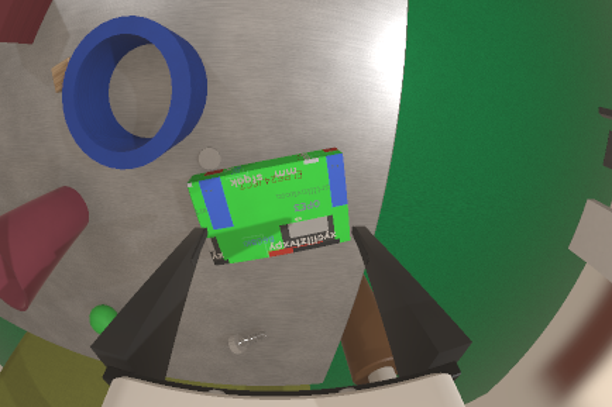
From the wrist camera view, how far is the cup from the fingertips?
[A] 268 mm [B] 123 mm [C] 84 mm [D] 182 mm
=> D
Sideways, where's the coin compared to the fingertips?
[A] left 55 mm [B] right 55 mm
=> A
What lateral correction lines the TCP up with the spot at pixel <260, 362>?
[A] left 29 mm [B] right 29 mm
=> A
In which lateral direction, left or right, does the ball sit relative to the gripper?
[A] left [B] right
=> A
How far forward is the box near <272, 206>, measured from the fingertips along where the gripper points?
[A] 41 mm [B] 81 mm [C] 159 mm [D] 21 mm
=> A
